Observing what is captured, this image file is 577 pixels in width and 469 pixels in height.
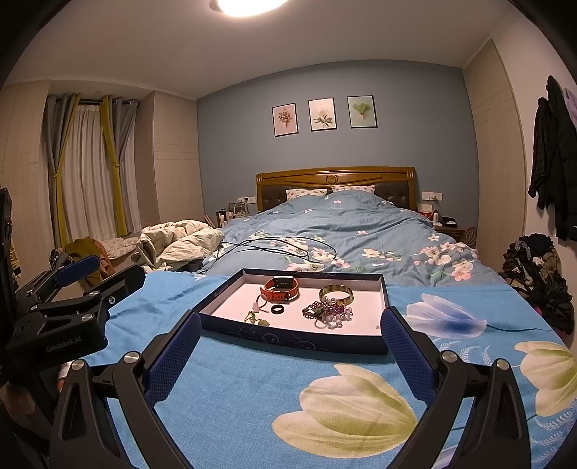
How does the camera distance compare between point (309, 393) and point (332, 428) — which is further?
point (309, 393)

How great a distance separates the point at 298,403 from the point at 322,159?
247.2 cm

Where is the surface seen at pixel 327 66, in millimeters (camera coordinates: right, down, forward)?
(444, -2166, 1924)

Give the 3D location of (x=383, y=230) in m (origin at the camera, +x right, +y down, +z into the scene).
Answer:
(0.561, -0.118, 1.246)

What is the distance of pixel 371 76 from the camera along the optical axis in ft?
5.935

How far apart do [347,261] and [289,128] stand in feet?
6.863

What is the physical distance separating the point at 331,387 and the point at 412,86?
2812mm

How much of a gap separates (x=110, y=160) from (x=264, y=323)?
282.9 cm

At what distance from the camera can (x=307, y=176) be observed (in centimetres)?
237.5

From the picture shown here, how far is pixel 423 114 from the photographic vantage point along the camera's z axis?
1.764 m

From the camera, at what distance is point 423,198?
2.067m

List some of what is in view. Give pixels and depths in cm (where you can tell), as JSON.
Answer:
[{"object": "tray", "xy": [289, 341], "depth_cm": 27.7}, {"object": "blue cloth", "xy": [252, 397], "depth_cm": 20.1}, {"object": "watch", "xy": [280, 289]}]

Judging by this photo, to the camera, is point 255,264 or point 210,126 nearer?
point 255,264

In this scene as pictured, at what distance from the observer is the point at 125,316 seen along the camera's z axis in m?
0.344

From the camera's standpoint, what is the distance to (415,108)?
1.774m

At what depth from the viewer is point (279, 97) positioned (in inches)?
88.02

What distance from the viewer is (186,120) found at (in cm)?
247.3

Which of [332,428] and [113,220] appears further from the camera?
[113,220]
